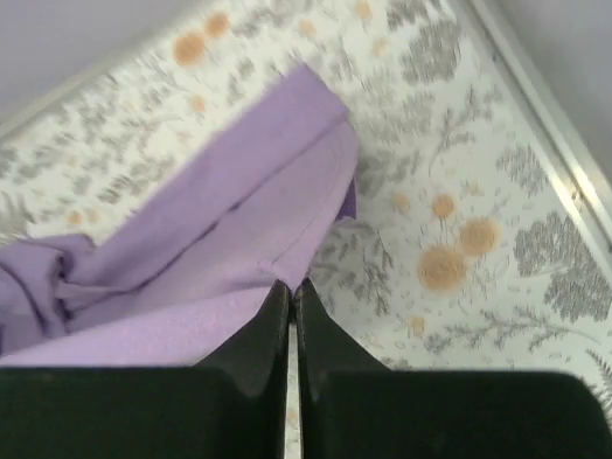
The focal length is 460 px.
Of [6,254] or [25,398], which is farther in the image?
[6,254]

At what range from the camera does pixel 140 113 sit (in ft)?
1.487

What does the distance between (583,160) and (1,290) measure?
1.841 feet

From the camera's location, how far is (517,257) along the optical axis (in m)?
0.350

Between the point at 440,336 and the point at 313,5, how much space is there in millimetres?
303

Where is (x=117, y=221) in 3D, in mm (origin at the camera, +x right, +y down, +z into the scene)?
(-189, -8, 456)

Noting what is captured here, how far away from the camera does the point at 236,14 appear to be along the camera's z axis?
0.426 m

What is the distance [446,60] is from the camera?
0.370 meters

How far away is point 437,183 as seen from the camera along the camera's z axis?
1.210 ft

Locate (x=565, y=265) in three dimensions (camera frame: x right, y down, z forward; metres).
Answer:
(0.192, 0.027, 0.340)

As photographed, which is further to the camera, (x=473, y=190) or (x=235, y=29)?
(x=235, y=29)

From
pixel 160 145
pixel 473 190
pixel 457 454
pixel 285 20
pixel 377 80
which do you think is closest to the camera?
pixel 457 454

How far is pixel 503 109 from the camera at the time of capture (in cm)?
35.6

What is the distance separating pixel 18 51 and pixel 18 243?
0.216 metres

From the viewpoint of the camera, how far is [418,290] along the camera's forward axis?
37.0 centimetres

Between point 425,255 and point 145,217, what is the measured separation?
0.251 meters

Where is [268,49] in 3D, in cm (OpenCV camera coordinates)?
(-3.5, -16.4, 41.6)

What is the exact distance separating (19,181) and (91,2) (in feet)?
0.683

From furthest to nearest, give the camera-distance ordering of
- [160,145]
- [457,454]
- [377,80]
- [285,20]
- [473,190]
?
[160,145] > [285,20] > [377,80] > [473,190] > [457,454]

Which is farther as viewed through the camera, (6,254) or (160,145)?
(6,254)

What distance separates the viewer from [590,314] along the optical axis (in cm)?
33.5

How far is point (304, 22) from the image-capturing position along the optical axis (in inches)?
15.99
